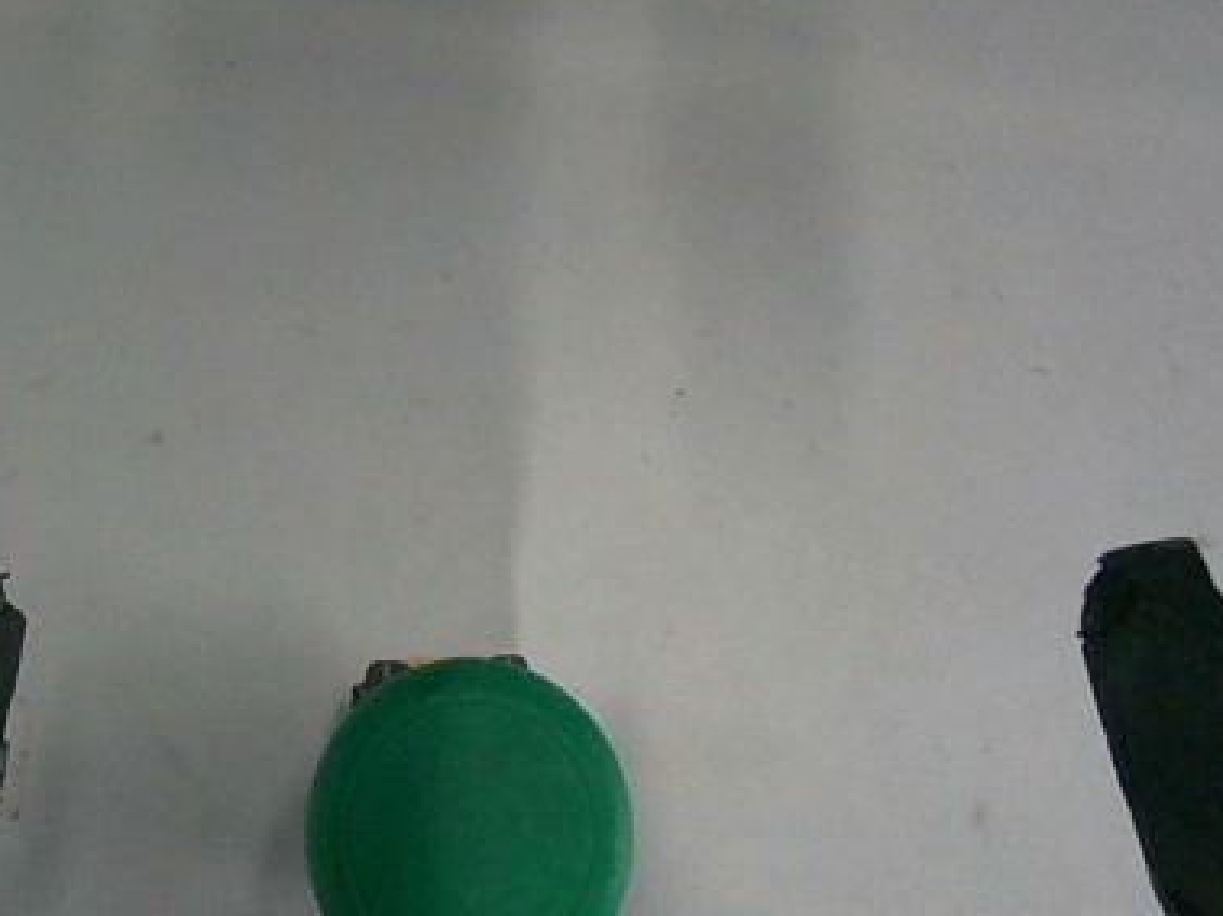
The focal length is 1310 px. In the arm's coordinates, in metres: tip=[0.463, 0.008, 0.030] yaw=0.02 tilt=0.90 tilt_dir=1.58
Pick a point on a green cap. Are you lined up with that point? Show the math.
Green cap: pixel (470, 833)
Going straight down, the gripper lands at: (502, 651)
Offset right in the picture ≈ -0.003 m
Offset up in the picture ≈ -0.019 m
Picture right, in the arm's axes = (cos(yaw), sin(yaw)) = (cos(0.02), sin(0.02)) = (1.000, 0.020)
Picture up, in the arm's axes = (-sin(yaw), cos(yaw)) = (-0.020, 1.000)
Move = offset right · picture right + offset up · picture up = -0.003 · (1.000, 0.020) + (-0.019) · (-0.020, 1.000) = (-0.003, -0.019) m
Target = tip + move = (0.463, 0.008) + (-0.003, -0.019) = (0.460, -0.011) m
Distance to move = √((-0.003)² + (-0.019)²) = 0.019 m
Lined up (within 0.02 m)? 0.019 < 0.02, so yes
